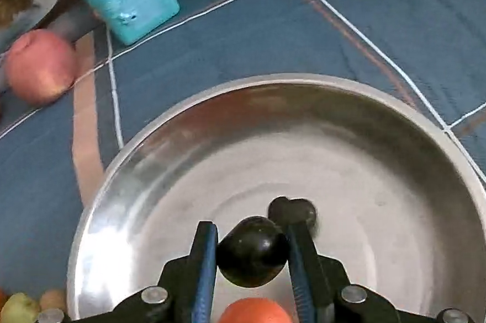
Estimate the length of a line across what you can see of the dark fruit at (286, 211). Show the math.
Actual size ≈ 2.8 cm
Edge pixels: (268, 206), (317, 220)
Apparent size = √((317 − 268)² + (220 − 206)²) = 51 px
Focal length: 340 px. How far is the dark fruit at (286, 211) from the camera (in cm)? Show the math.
Distance = focal length × actual size ÷ apparent size = 340 × 2.8 ÷ 51 = 18.7 cm
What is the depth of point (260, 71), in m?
0.251
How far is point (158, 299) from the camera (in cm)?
7.7
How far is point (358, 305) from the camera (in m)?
0.075
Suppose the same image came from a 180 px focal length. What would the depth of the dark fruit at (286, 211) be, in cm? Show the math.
Distance = focal length × actual size ÷ apparent size = 180 × 2.8 ÷ 51 = 9.9 cm
